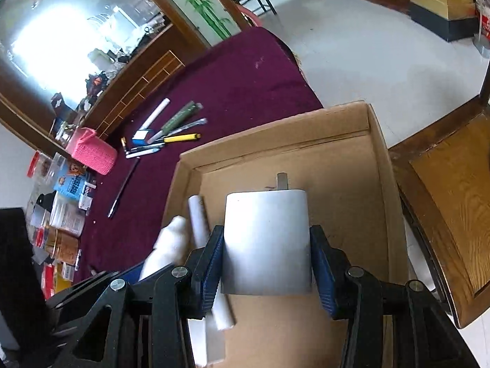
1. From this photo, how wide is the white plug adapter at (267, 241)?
0.043 m
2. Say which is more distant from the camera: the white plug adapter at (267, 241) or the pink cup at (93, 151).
The pink cup
